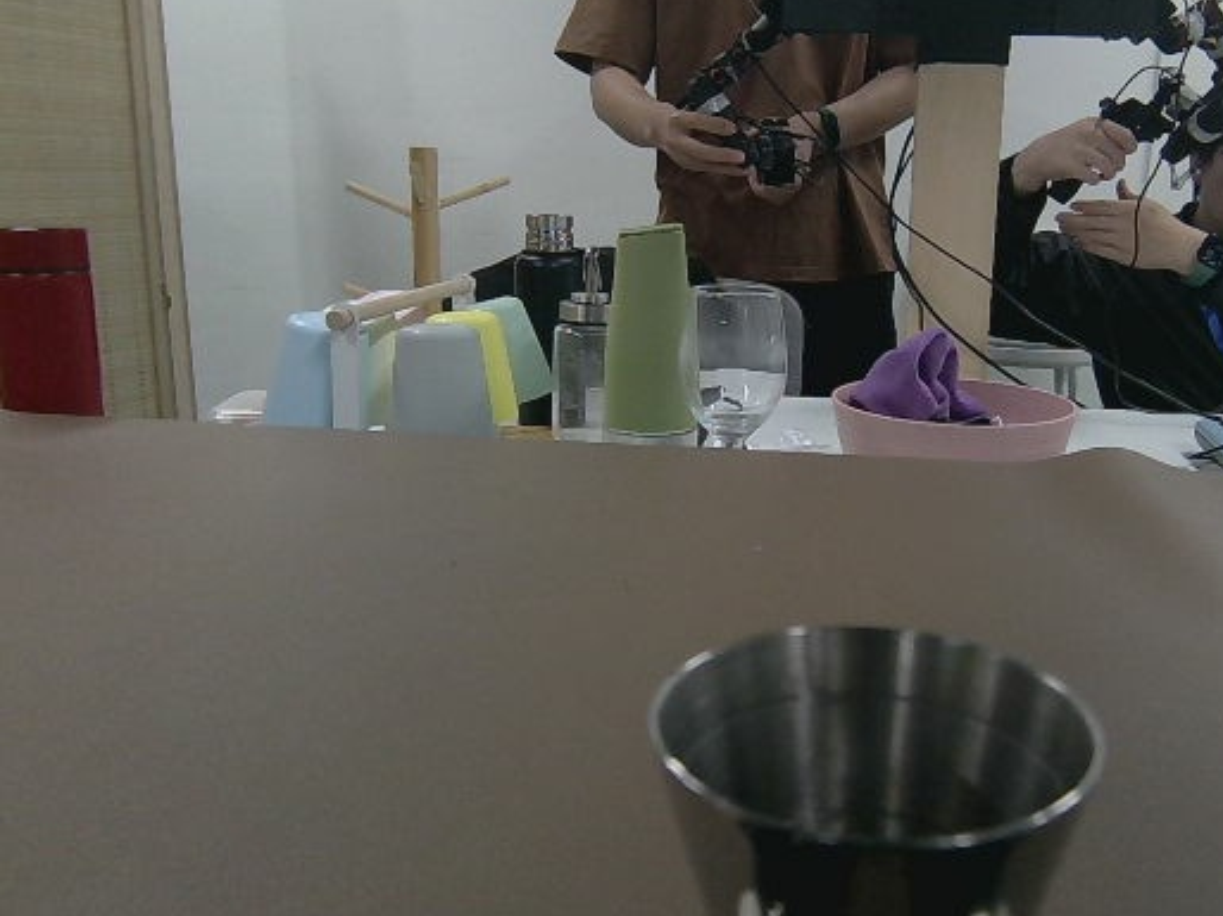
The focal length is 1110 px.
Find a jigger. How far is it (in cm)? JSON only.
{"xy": [881, 786], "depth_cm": 22.2}
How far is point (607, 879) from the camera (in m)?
0.276
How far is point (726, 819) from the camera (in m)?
0.168
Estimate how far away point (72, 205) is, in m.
1.670
